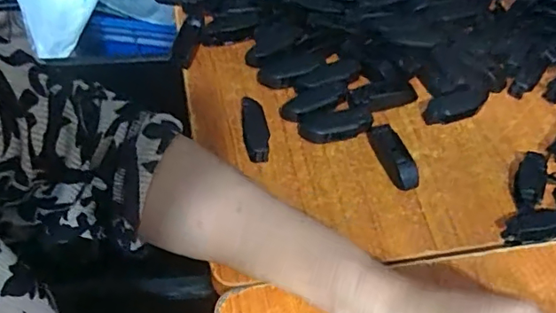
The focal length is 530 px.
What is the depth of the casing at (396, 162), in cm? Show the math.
Opposite edges: (373, 125), (413, 189)
Actual size ≈ 5.7 cm
Size in the image = √((413 - 373)² + (189 - 125)²) = 75 px
Distance from the camera = focal length · actual size / size in the image = 530 · 5.7 / 75 = 40.3 cm
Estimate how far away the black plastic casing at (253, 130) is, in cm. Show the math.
Opposite edges: (252, 98), (259, 164)
Actual size ≈ 5.1 cm
Size in the image = √((259 - 252)² + (164 - 98)²) = 66 px
Distance from the camera = focal length · actual size / size in the image = 530 · 5.1 / 66 = 41.0 cm
